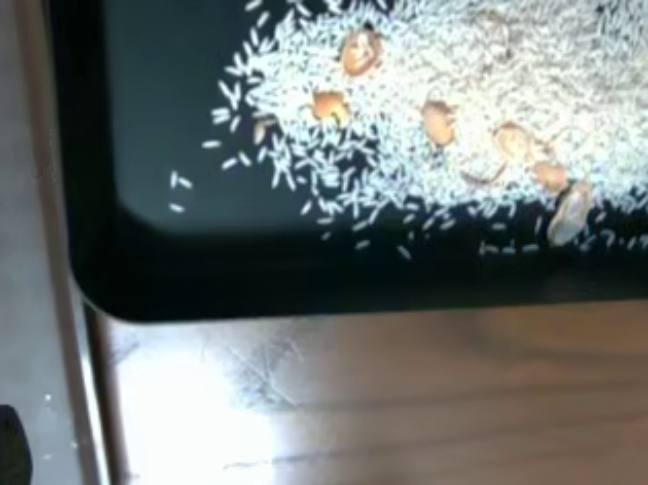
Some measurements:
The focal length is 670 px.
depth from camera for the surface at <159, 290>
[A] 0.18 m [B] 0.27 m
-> B
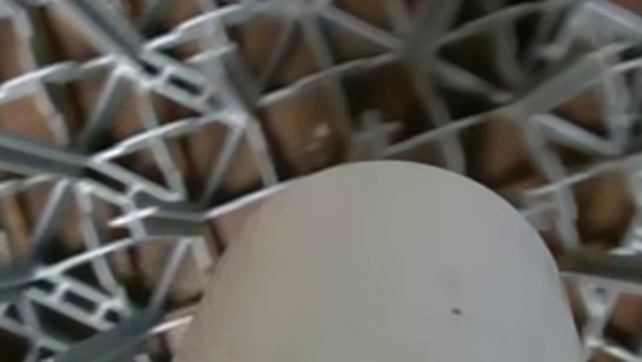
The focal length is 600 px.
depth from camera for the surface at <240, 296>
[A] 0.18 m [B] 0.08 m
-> B
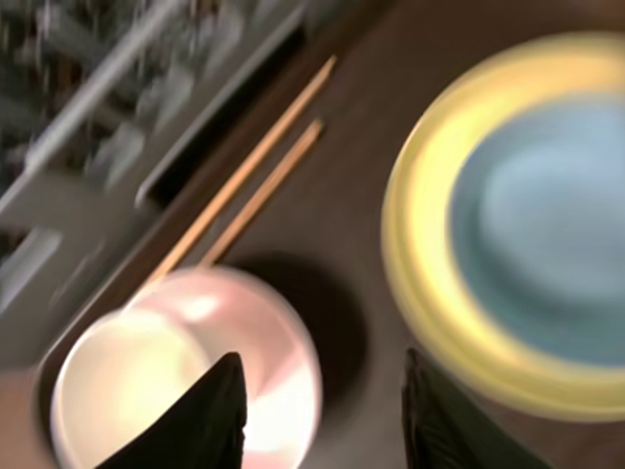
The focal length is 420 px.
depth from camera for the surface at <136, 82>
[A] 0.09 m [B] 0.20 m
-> B
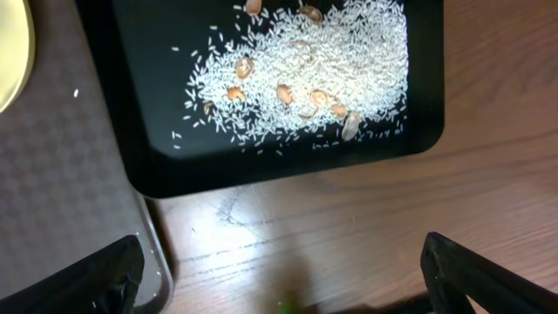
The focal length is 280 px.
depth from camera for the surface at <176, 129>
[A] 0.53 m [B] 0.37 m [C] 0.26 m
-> C
